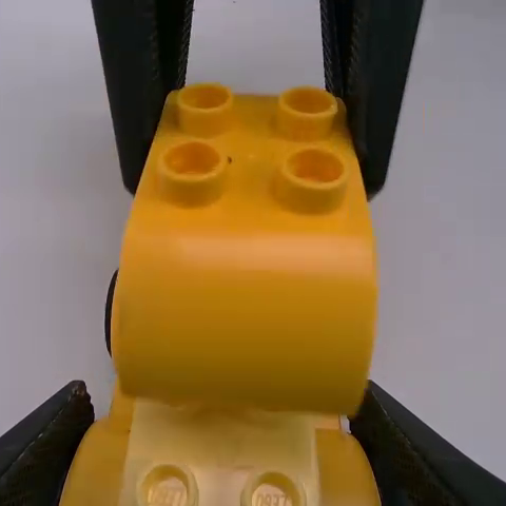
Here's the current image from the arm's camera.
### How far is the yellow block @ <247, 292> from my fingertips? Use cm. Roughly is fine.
5 cm

